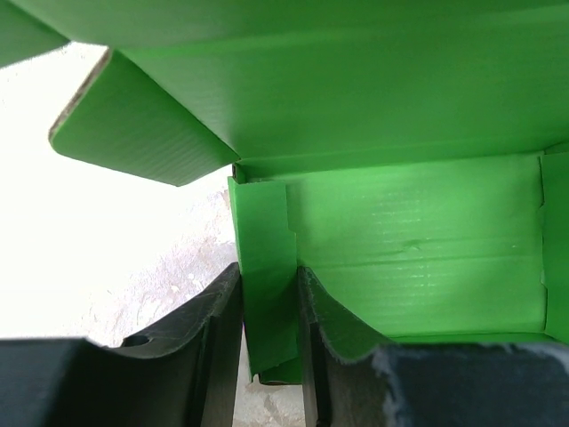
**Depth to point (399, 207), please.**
14 cm

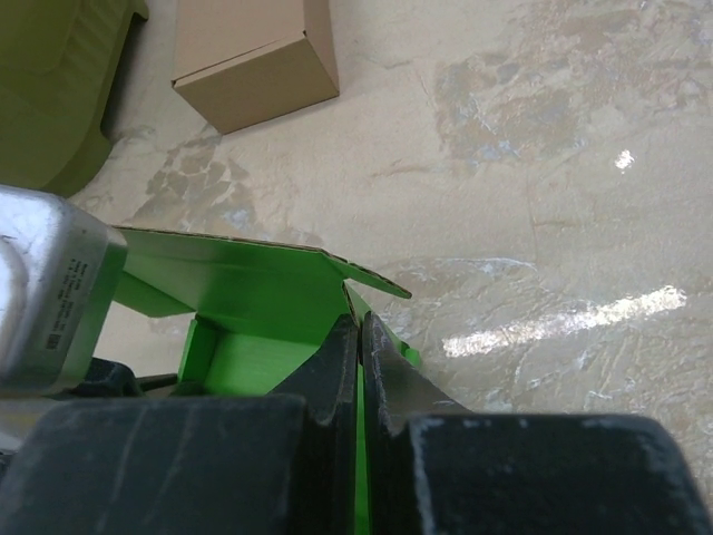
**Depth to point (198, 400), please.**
3 cm

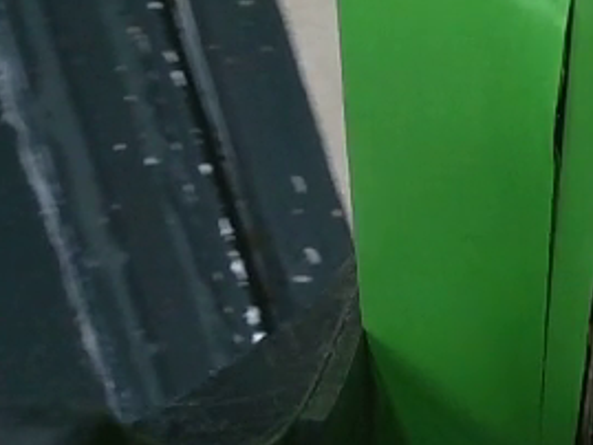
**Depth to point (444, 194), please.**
9 cm

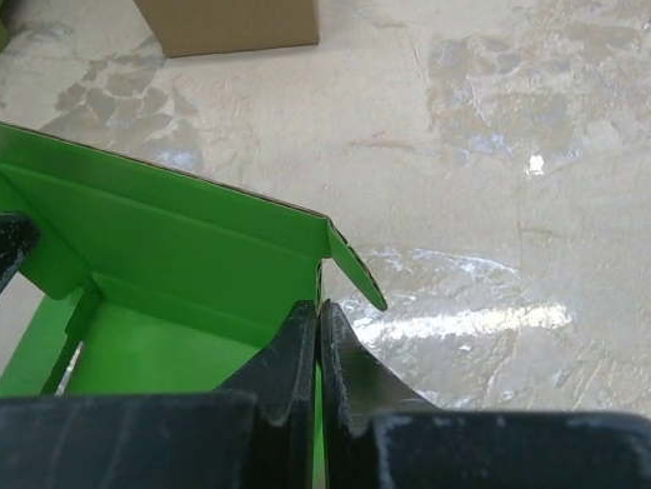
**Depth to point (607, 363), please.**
21 cm

